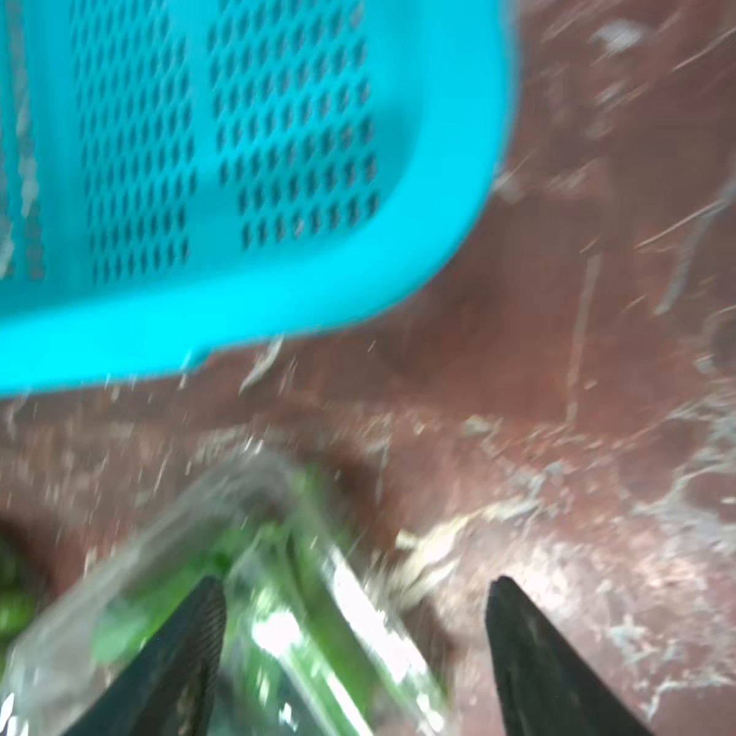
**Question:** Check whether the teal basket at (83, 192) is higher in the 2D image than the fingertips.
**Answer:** Yes.

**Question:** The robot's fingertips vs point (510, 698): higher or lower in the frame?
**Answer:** Higher.

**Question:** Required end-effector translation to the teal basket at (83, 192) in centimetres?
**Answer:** Left: 15.4 centimeters / up: 6.3 centimeters / forward: 18.3 centimeters.

